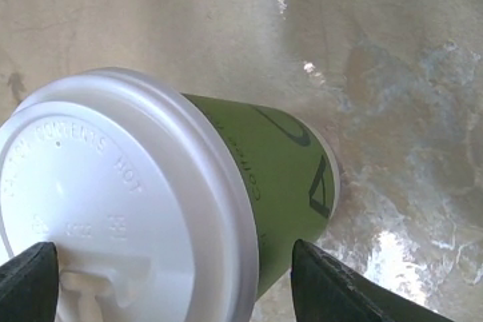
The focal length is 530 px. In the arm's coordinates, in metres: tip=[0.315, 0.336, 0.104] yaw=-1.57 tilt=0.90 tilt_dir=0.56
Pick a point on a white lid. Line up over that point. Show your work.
White lid: pixel (107, 167)
Going straight down, the gripper lands at: (176, 253)
Offset right in the image ≈ -0.001 m
Offset up in the image ≈ 0.027 m
Image right, in the arm's axes = (cos(yaw), sin(yaw)) = (cos(-1.57), sin(-1.57)) = (0.001, -1.000)
Image up, in the arm's axes = (-sin(yaw), cos(yaw)) = (1.000, 0.001)
Move = offset right × image right + offset up × image up = -0.001 × (0.001, -1.000) + 0.027 × (1.000, 0.001) = (0.027, 0.001) m
Target = tip + move = (0.315, 0.336) + (0.027, 0.001) = (0.342, 0.337) m
Distance to move = √(0.027² + 0.001²) = 0.027 m
Lined up to begin with (within 0.02 m)? 0.027 ≥ 0.02, so no
